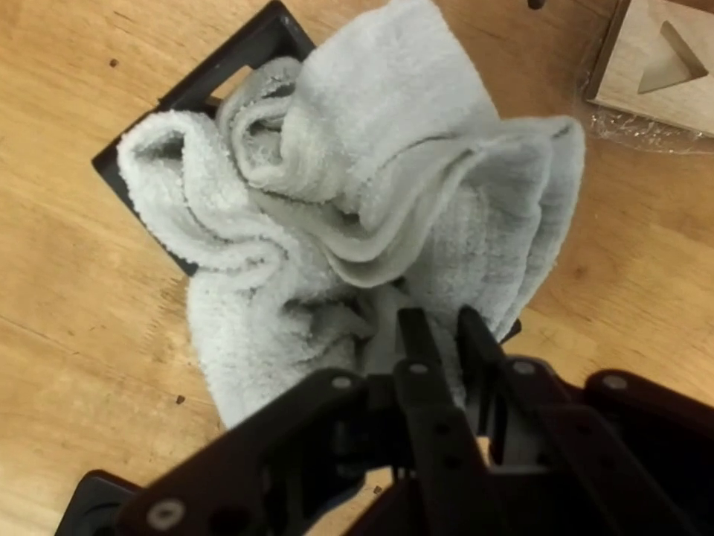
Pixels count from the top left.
[request] I'm checking: the surface at (679, 111) further than 400 mm from the camera? Answer yes or no.
[reply] No.
[request] Which would the camera see as farther away: the surface at (157, 263) or the surface at (239, 367)?
[reply] The surface at (157, 263).
[request] If I drew a straight line from the surface at (239, 367) to the surface at (679, 111), how long would it be (mm)?
[reply] About 261 mm.
[request] Tell me the distance between the camera and the surface at (502, 33). Report lengths in mm.
[reply] About 291 mm.
[request] Could you work out the distance between the surface at (10, 64) and the surface at (157, 263) (mm)?
[reply] About 129 mm.
[request] Report the point-to-point distance between the surface at (502, 33) and the surface at (39, 161). Report lengths in mm.
[reply] About 261 mm.
[request] How far into the scene is the surface at (39, 161), counting from the camera (mm)?
[reply] About 299 mm.
[request] What distance separates the surface at (145, 42) from the camera (mm)?
[reply] About 286 mm.
